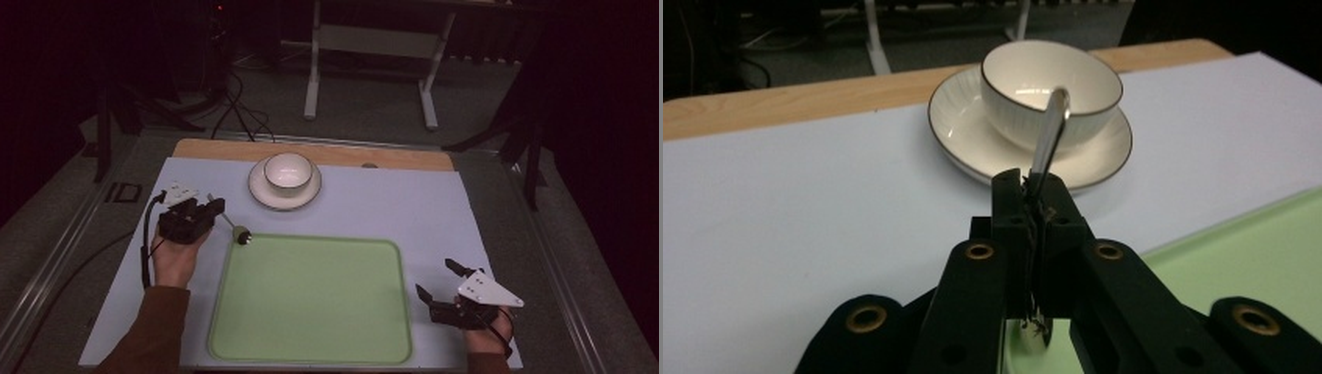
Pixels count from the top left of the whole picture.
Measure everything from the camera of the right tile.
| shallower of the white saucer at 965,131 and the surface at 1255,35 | white saucer at 965,131 |
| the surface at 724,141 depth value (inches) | 11.1 |
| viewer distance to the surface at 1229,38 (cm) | 116.3 |
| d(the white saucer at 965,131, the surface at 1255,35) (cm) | 123.1 |
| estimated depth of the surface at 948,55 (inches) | 65.6 |
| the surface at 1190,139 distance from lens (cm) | 35.8 |
